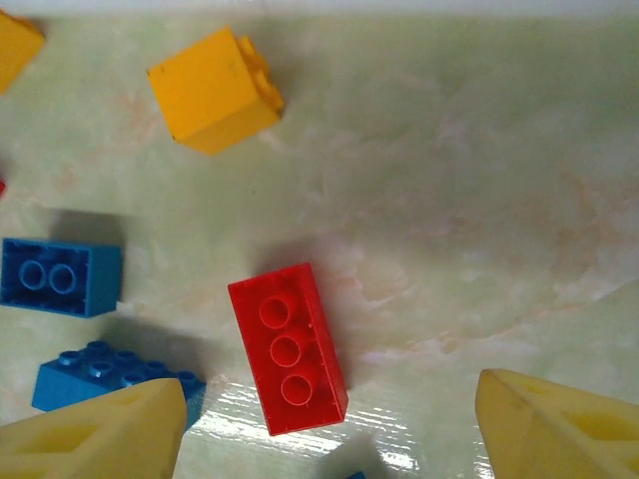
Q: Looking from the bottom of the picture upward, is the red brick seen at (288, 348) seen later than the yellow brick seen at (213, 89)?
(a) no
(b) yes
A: (a) no
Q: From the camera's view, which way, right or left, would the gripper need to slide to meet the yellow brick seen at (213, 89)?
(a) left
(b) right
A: (a) left
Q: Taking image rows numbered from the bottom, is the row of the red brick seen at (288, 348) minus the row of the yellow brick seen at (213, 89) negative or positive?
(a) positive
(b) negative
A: (b) negative
